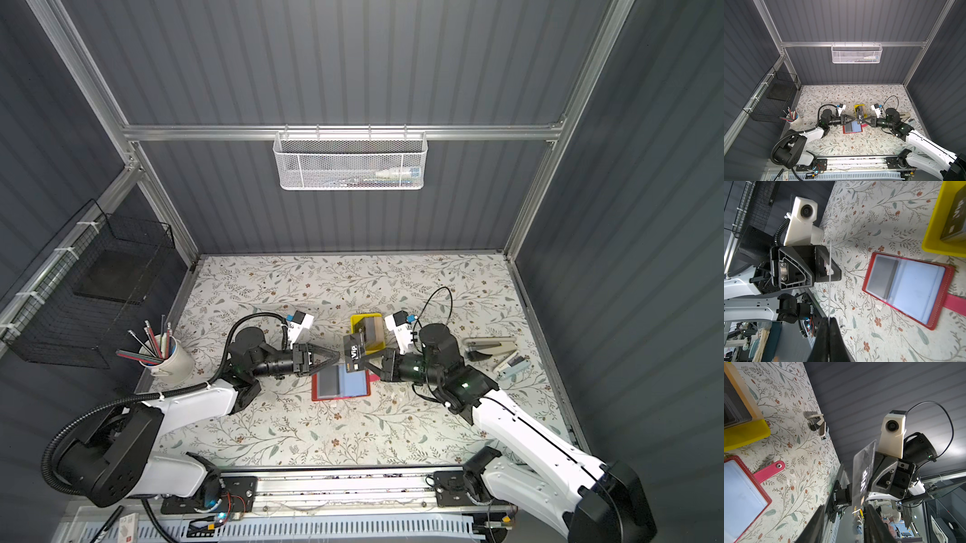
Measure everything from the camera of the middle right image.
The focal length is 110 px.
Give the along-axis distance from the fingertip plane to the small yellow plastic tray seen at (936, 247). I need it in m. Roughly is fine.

Roughly 0.12 metres.

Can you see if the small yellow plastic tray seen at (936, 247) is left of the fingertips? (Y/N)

N

